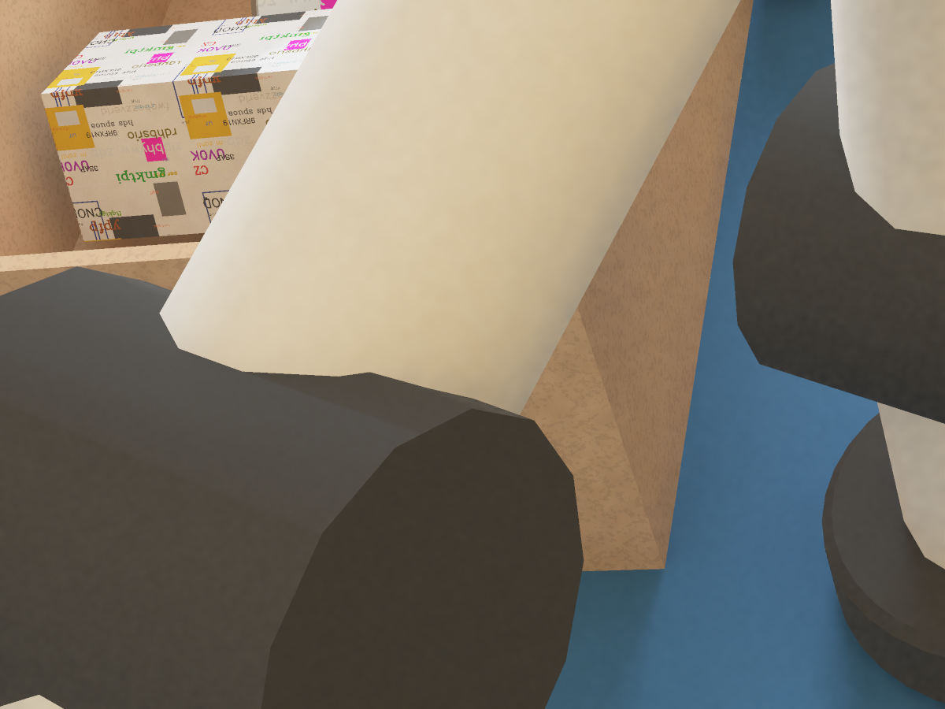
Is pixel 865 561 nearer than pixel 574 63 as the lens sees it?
No

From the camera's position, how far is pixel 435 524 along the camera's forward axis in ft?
1.670

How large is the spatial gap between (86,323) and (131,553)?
6.4 centimetres

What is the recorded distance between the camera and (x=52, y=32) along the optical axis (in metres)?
1.134

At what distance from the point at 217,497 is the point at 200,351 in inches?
1.75

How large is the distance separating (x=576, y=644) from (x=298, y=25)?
12.57 inches

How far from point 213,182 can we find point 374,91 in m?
0.550

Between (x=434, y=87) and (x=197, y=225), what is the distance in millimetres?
569

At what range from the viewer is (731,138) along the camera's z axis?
108.1 centimetres

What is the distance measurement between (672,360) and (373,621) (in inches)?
18.45

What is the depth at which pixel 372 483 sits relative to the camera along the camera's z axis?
1.603ft

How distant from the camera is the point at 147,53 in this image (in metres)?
1.099

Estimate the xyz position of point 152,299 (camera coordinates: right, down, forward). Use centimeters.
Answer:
(-6.9, -1.2, 55.5)

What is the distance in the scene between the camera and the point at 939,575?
85.0 centimetres

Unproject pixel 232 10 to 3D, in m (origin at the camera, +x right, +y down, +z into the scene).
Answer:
(-0.115, -0.165, 1.238)

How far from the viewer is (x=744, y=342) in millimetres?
998

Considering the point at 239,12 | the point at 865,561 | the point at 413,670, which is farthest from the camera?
the point at 239,12

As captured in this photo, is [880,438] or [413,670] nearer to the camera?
[413,670]

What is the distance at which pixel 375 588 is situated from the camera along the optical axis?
1.636ft

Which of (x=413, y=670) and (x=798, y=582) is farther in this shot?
(x=798, y=582)

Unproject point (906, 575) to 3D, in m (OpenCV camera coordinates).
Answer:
(0.144, 0.073, 0.854)

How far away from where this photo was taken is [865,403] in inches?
37.76

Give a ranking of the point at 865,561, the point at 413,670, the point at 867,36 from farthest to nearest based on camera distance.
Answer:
the point at 865,561, the point at 867,36, the point at 413,670
